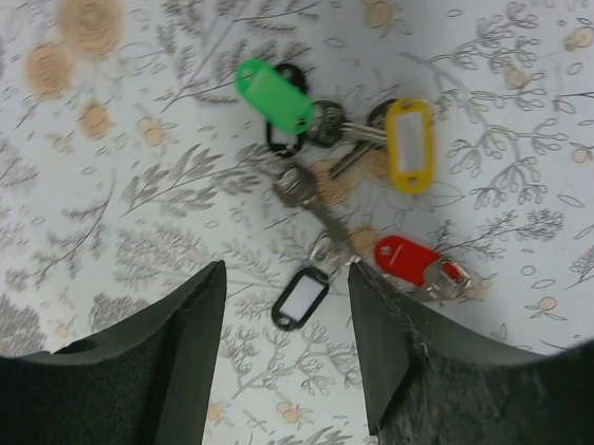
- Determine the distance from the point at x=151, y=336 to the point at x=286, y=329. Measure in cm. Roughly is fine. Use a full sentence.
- Taking depth into account, the point at x=151, y=336 and the point at x=286, y=329 are 18 centimetres apart.
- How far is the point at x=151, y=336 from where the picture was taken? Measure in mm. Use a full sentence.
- The point at x=151, y=336 sits 81 millimetres from the camera.
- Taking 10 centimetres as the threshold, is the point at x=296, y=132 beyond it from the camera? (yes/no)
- Yes.
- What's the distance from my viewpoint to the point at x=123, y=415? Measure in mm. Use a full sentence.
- Along the camera's viewing axis, the point at x=123, y=415 is 60 millimetres out.
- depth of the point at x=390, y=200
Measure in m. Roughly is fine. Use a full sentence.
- From the viewpoint of this photo, the point at x=390, y=200 is 0.23 metres away.
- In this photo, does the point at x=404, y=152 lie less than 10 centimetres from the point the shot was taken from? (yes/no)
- No.
